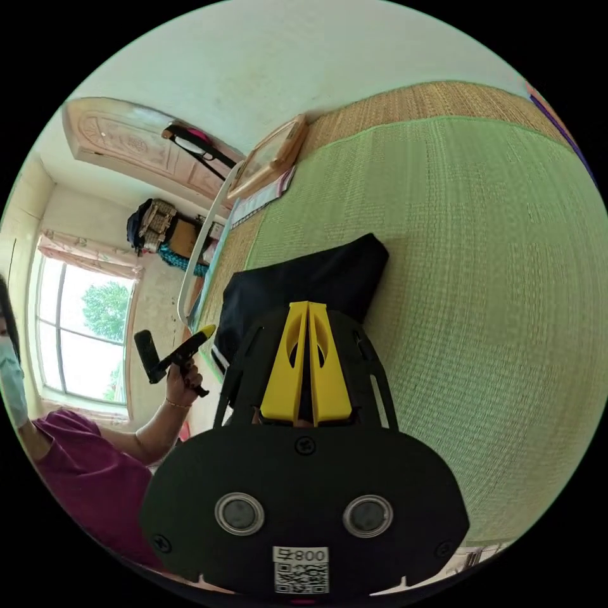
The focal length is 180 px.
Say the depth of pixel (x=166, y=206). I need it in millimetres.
Pixel (x=166, y=206) sits about 1578 mm away.
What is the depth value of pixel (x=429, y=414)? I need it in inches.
The camera is 7.2 in from pixel (x=429, y=414).
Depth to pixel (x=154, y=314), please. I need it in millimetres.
It's roughly 2422 mm from the lens.
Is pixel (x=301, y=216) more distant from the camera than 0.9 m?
No
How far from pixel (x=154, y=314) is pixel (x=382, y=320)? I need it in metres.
Roughly 3.522 m in a straight line.
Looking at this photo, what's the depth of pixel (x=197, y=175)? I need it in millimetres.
Somewhere near 1228 mm.
